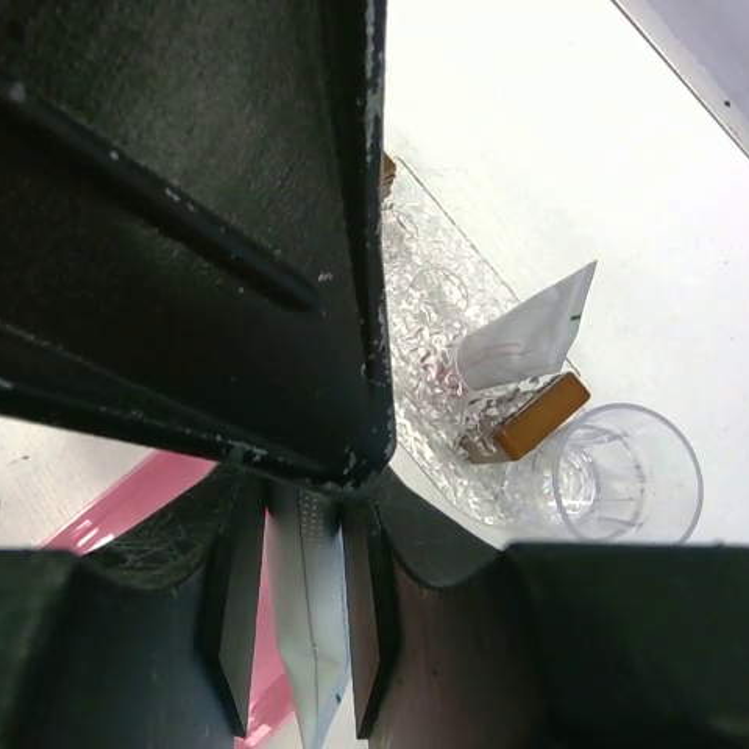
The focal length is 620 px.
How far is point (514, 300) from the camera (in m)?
0.43
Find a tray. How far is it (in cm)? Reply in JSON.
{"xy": [436, 287], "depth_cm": 42.4}
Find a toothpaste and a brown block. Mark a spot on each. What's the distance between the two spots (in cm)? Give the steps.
Toothpaste: pixel (315, 626), depth ≈ 14.4 cm
Brown block: pixel (540, 415), depth ≈ 33.3 cm
Difference in the image plane ≈ 12.7 cm
Depth difference = 33.3 - 14.4 = 18.9 cm
Distance = √(difference in the image plane² + depth difference²) = √(12.7² + 18.9²) = 22.8 cm
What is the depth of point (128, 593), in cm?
4.2
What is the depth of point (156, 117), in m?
0.06
